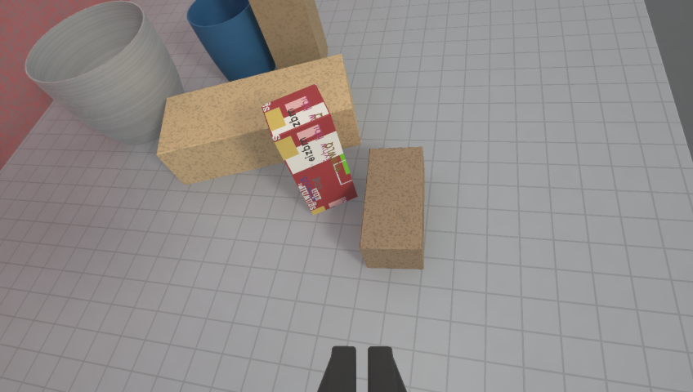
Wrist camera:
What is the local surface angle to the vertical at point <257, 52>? 4°
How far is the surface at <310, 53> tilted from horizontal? 90°
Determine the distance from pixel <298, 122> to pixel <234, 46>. 188 mm
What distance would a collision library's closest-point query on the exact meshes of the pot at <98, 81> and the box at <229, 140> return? 12 mm
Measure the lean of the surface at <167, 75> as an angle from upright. 7°
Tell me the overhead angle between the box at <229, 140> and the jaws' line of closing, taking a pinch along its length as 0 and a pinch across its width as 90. 8°
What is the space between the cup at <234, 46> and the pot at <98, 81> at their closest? 32 mm
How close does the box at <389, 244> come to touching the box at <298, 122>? 13 mm
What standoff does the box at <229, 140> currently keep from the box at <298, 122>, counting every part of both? 23 mm
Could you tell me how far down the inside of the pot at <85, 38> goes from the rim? 99 mm
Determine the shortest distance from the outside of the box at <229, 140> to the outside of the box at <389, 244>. 36 mm
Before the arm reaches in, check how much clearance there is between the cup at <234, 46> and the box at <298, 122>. 150 mm
